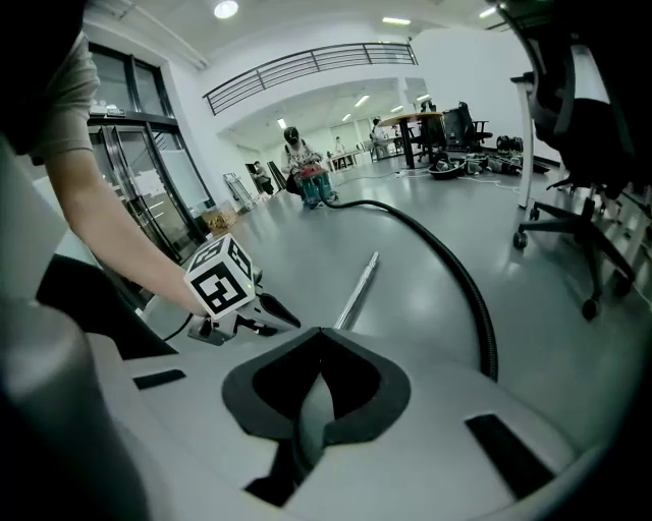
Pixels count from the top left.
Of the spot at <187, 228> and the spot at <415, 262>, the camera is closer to the spot at <415, 262>.
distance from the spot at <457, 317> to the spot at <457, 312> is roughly 0.7 inches
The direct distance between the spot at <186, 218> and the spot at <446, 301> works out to 132.5 inches.
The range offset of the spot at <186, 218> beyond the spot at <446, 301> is 70.3 inches.
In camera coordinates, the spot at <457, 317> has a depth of 12.9 inches.
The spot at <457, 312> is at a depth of 13.4 inches.
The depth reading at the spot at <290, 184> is 79.0 inches.
